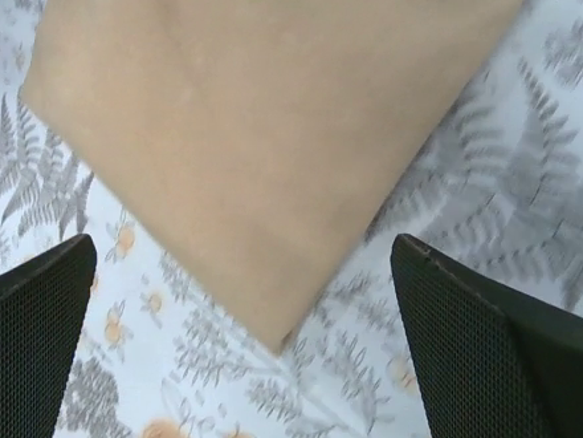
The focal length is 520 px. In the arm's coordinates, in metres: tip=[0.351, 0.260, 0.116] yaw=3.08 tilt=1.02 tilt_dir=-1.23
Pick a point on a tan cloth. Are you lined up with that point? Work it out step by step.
Tan cloth: pixel (265, 25)
Spot straight below the gripper: (355, 228)
Error right in the picture: about -0.040 m
Error up in the picture: about 0.093 m
Picture right, in the arm's axes = (cos(yaw), sin(yaw)) = (cos(3.08), sin(3.08)) = (-0.998, 0.062)
Picture up, in the arm's axes = (-sin(yaw), cos(yaw)) = (-0.062, -0.998)
Move = error right * picture right + error up * picture up = -0.040 * (-0.998, 0.062) + 0.093 * (-0.062, -0.998) = (0.034, -0.095) m
New position = tip + move = (0.351, 0.260) + (0.034, -0.095) = (0.385, 0.165) m
Distance to move = sqrt(0.034^2 + (-0.095)^2) = 0.101 m
Lined up (within 0.02 m)? 0.101 >= 0.02, so no
